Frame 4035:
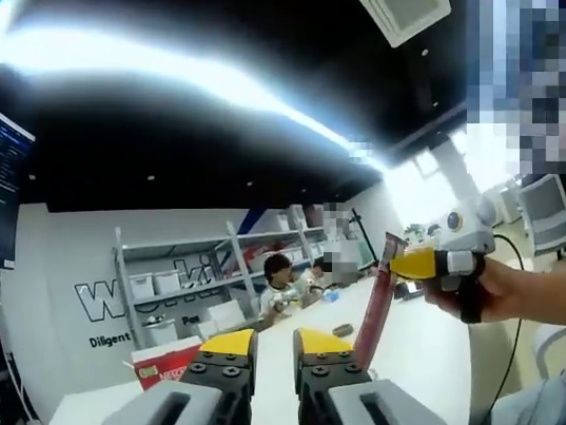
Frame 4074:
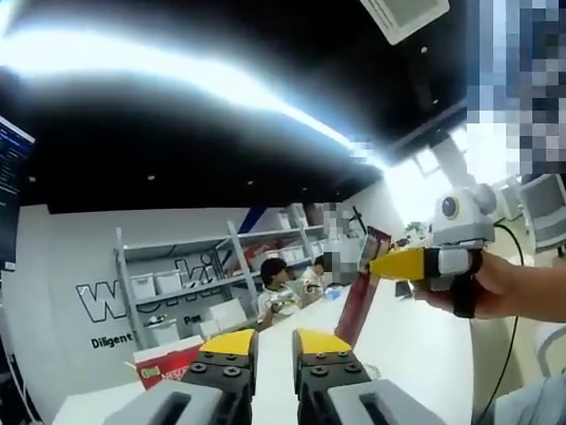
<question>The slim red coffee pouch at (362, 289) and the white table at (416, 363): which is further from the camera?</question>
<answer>white table</answer>
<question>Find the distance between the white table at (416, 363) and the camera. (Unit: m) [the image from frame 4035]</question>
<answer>0.31</answer>
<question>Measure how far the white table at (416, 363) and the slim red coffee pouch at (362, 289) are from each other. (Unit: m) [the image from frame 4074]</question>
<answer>0.34</answer>
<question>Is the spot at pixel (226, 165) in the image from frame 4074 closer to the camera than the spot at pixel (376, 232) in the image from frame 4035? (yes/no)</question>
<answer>Yes.</answer>
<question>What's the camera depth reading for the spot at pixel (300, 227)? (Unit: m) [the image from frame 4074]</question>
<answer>4.02</answer>
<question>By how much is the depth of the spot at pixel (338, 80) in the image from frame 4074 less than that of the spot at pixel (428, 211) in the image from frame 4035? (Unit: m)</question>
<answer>2.39</answer>
